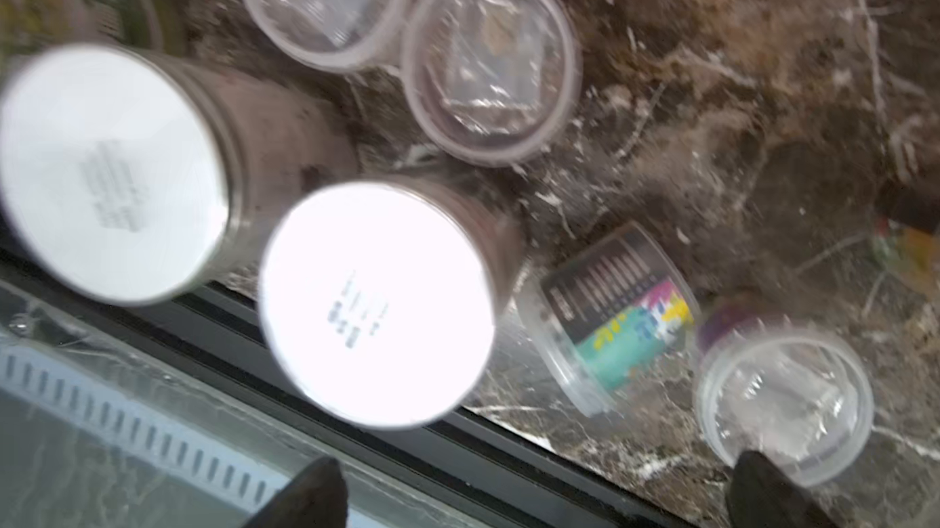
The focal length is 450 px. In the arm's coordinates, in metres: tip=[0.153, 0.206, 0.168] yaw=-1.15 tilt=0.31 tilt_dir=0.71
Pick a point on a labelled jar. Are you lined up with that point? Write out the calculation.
Labelled jar: pixel (610, 311)
Spot straight below the gripper: (562, 301)
Gap right in the image: about 0.020 m
Gap up in the image: about -0.001 m
Image right, in the arm's axes = (cos(yaw), sin(yaw)) = (cos(-1.15), sin(-1.15)) = (0.408, -0.913)
Image up, in the arm's axes = (-sin(yaw), cos(yaw)) = (0.913, 0.408)
Move = gap right * image right + gap up * image up = 0.020 * (0.408, -0.913) + (-0.001) * (0.913, 0.408) = (0.007, -0.019) m
Target = tip + move = (0.153, 0.206) + (0.007, -0.019) = (0.160, 0.187) m
Distance to move = sqrt(0.007^2 + (-0.019)^2) = 0.02025 m
Lined up (within 0.02 m)? 0.02025 >= 0.02, so no
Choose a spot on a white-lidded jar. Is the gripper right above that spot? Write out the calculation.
White-lidded jar: pixel (154, 158)
Spot straight below the gripper: (562, 301)
Gap right in the image: about -0.135 m
Gap up in the image: about 0.058 m
Image right, in the arm's axes = (cos(yaw), sin(yaw)) = (cos(-1.15), sin(-1.15)) = (0.408, -0.913)
Image up, in the arm's axes = (-sin(yaw), cos(yaw)) = (0.913, 0.408)
Move = gap right * image right + gap up * image up = -0.135 * (0.408, -0.913) + 0.058 * (0.913, 0.408) = (-0.002, 0.147) m
Target = tip + move = (0.153, 0.206) + (-0.002, 0.147) = (0.151, 0.353) m
Distance to move = sqrt((-0.002)^2 + 0.147^2) = 0.147 m
Lined up (within 0.02 m)? 0.147 >= 0.02, so no
